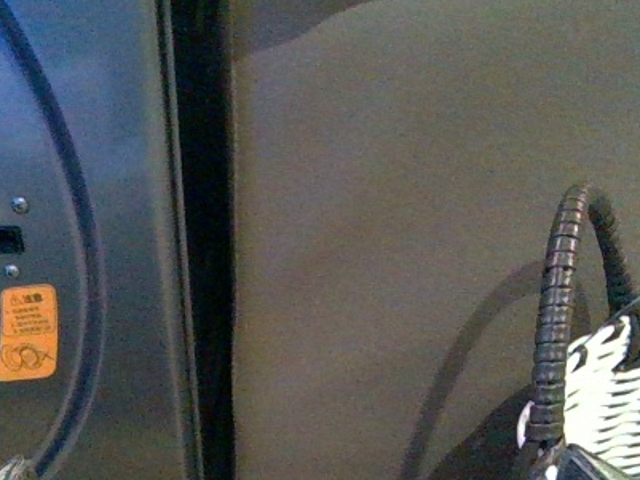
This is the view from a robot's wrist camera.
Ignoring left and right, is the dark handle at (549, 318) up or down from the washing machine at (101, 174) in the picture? down
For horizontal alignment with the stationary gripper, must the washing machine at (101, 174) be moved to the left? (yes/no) no
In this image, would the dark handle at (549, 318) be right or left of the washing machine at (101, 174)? right
